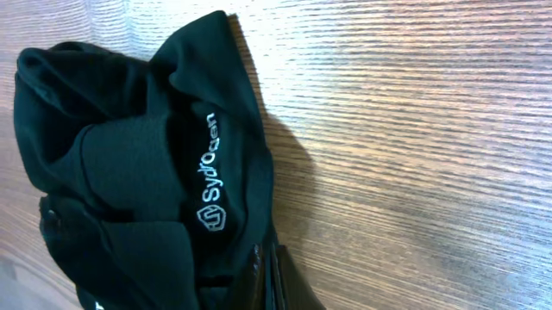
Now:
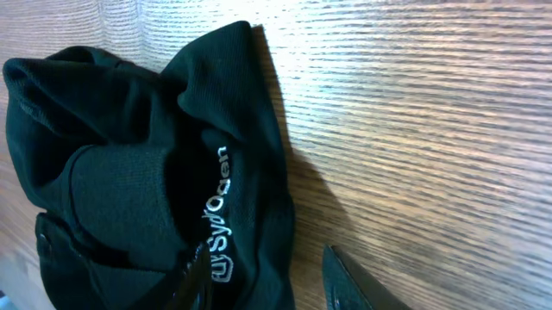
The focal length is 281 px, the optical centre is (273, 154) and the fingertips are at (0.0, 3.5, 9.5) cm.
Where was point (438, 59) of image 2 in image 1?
[370, 31]
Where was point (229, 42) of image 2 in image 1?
[210, 29]
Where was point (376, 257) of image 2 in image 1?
[341, 195]
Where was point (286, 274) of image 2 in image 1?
[270, 213]
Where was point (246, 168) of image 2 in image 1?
[231, 128]
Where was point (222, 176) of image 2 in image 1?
[212, 137]
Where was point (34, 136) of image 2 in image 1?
[42, 119]
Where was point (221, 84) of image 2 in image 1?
[205, 64]
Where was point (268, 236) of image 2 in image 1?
[253, 183]
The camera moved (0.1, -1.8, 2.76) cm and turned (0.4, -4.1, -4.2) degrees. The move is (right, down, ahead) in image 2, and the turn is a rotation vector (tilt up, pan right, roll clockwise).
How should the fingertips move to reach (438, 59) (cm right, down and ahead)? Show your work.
In image 1: (370, 31)
Lens distortion: small
Corrected for the turn = (370, 31) rotated by (-0.4, 4.1, 4.2) degrees = (402, 38)
Disparity in x = 402 - 438 = -36 px
Pixels from centre = 402 - 273 = 129 px
Depth = (focal length * move right - pixels from centre * move ahead) / disparity = (281 * 0.1 - 129 * 2.76) / (-36) = (28.1 - 356.04) / (-36) = -327.94 / (-36) = 9.1 cm
Right of the camera = (x - centre x) * depth / focal length = (438 - 273) * 9.1 / 281 = 5.3 cm
Down from the camera = (y - centre y) * depth / focal length = (59 - 154) * 9.1 / 281 = -3.1 cm
Offset = (right, down, depth) - fingertips = (5.3, -3.1, 9.1) - (0.0, 3.5, 9.5) = (5.3, -6.6, -0.4) cm
Between the fingers? no
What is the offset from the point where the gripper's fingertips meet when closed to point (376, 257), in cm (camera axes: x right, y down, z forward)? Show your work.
In image 1: (341, 195)
Lens distortion: small
Corrected for the turn = (341, 195) rotated by (-0.4, 4.1, 4.2) degrees = (359, 204)
Disparity in y = 204 - 257 = -53 px
Pixels from centre = 204 - 154 = 50 px
Depth = (focal length * move down - pixels from centre * move ahead) / disparity = (281 * (-1.8) - 50 * 2.76) / (-53) = (-505.8 - 138) / (-53) = -643.8 / (-53) = 12.1 cm
Right of the camera = (x - centre x) * depth / focal length = (376 - 273) * 12.1 / 281 = 4.4 cm
Down from the camera = (y - centre y) * depth / focal length = (257 - 154) * 12.1 / 281 = 4.4 cm
Offset = (right, down, depth) - fingertips = (4.4, 4.4, 12.1) - (0.0, 3.5, 9.5) = (4.4, 0.9, 2.6) cm
Between the fingers? no
